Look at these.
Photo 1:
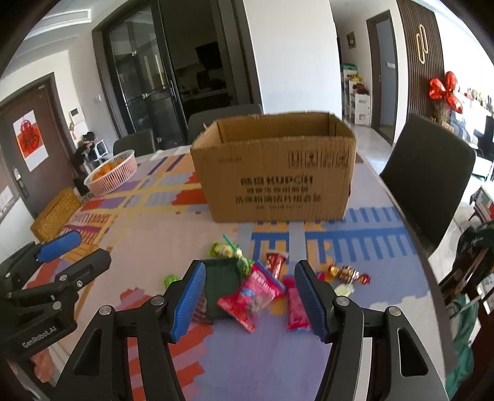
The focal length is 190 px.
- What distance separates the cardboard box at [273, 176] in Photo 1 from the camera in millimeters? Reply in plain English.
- Roughly 260 mm.
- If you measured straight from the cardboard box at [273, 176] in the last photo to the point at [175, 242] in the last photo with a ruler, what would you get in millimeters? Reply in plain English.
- I'd say 210 mm.
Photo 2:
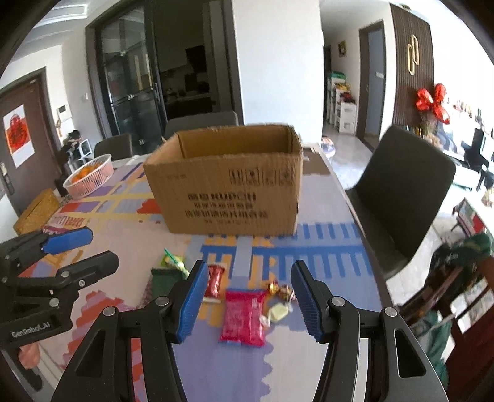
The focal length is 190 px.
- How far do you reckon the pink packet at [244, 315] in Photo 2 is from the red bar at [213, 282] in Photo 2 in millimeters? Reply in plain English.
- approx 63 mm
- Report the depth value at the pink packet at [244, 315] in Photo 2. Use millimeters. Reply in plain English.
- About 206 mm from the camera.
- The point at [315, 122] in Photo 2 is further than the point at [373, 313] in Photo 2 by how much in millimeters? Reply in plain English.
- Just about 1199 mm.
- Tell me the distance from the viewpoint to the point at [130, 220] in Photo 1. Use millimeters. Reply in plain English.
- The depth is 408 mm.
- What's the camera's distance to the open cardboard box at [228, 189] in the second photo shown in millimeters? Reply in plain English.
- Around 260 mm.
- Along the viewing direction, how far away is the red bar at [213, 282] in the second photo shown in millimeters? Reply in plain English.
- I'd estimate 243 mm.
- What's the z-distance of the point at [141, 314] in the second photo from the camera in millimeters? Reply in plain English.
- Around 68 mm.
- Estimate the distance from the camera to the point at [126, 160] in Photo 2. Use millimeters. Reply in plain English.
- The camera is 739 mm from the point at [126, 160] in Photo 2.
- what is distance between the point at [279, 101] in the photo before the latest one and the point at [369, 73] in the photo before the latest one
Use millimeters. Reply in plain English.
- Roughly 2621 mm in a straight line.
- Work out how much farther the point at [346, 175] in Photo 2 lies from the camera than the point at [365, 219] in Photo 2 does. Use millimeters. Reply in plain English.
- Something like 1252 mm.
